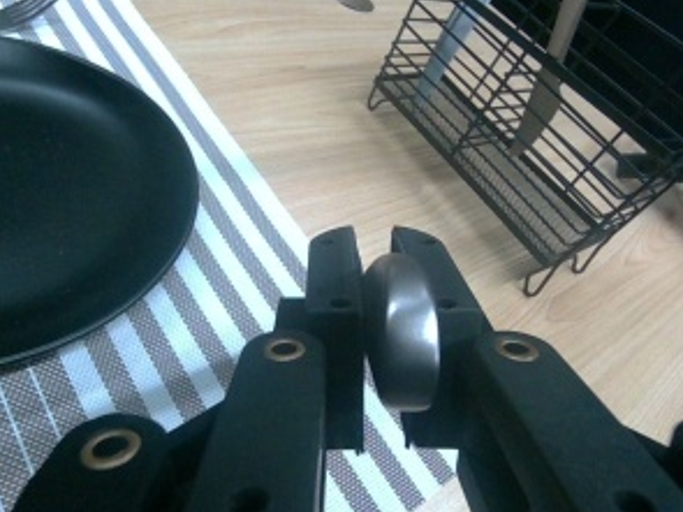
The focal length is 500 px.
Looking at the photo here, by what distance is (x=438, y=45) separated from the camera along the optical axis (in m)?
0.382

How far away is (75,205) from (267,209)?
0.109 meters

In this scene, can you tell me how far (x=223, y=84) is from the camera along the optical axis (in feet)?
1.243

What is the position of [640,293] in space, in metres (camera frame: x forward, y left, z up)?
(0.402, -0.235, -0.029)

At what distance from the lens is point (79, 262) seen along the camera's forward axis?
0.779 feet

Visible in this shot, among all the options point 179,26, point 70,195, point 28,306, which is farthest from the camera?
point 179,26

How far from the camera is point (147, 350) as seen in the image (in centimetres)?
23.3

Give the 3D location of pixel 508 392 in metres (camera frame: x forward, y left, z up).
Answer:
(0.065, -0.021, -0.017)

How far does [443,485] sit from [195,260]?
172 millimetres

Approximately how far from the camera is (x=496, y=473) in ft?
0.233

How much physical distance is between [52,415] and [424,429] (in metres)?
0.181

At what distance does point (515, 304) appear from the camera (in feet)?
1.128

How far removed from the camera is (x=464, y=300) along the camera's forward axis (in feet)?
0.281

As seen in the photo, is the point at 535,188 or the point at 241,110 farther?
the point at 535,188

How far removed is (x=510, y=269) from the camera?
1.191ft

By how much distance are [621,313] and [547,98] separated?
0.175 m

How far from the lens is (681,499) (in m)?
0.049

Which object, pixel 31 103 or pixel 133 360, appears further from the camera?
pixel 31 103

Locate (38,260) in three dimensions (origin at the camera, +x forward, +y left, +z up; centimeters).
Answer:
(23.2, 14.4, -0.2)

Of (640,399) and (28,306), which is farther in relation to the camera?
(640,399)

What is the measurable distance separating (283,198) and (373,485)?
7.08 inches

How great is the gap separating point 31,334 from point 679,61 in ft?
4.687

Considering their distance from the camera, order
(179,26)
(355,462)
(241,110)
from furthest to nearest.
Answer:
(179,26), (241,110), (355,462)
